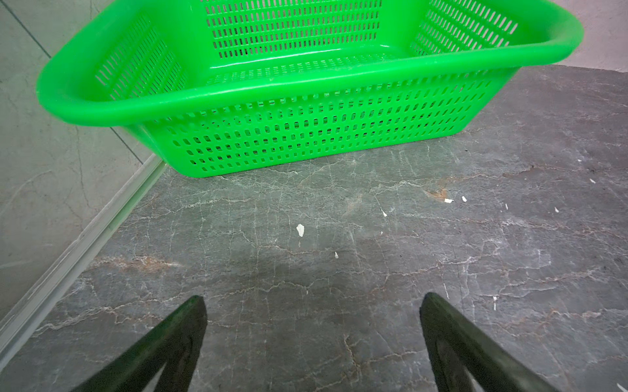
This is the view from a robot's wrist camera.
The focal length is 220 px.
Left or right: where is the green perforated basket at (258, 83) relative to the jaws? left
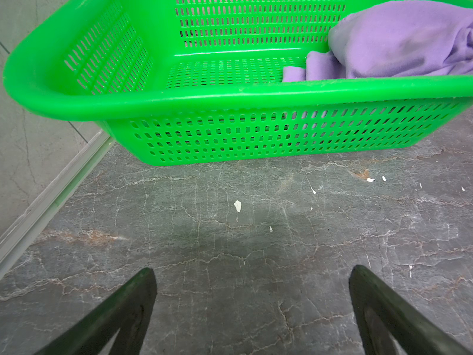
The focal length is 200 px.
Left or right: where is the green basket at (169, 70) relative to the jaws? left
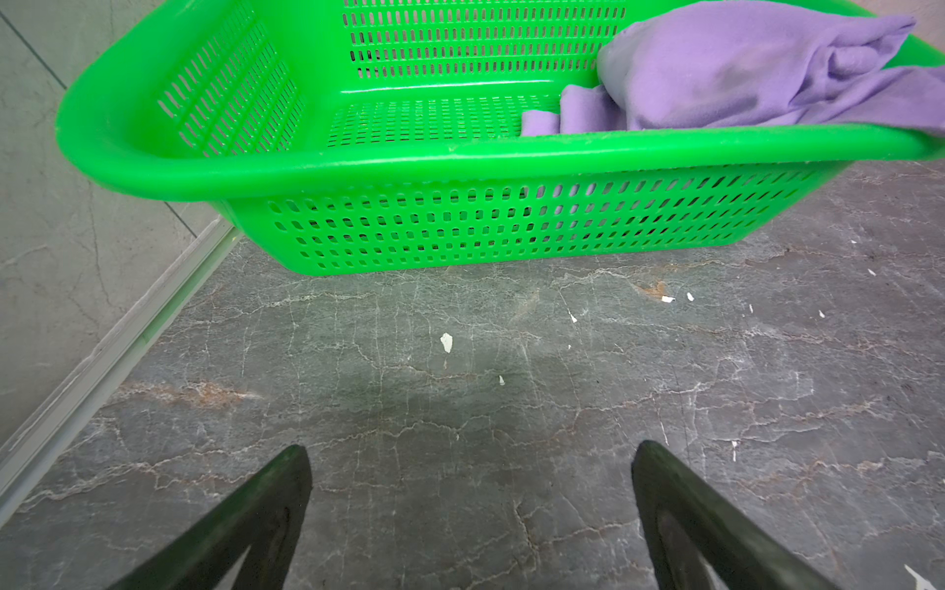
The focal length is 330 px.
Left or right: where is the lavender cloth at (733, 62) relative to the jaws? right
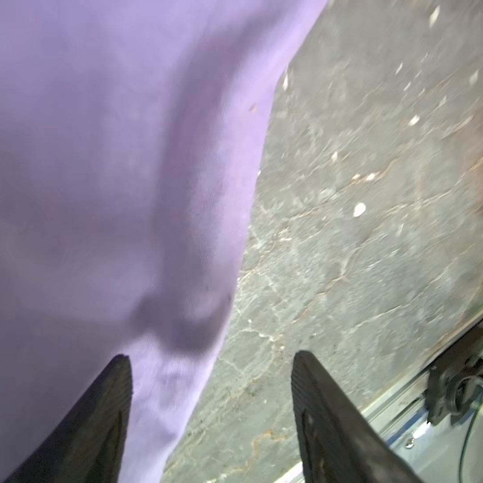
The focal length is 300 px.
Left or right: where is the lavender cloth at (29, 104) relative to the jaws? left
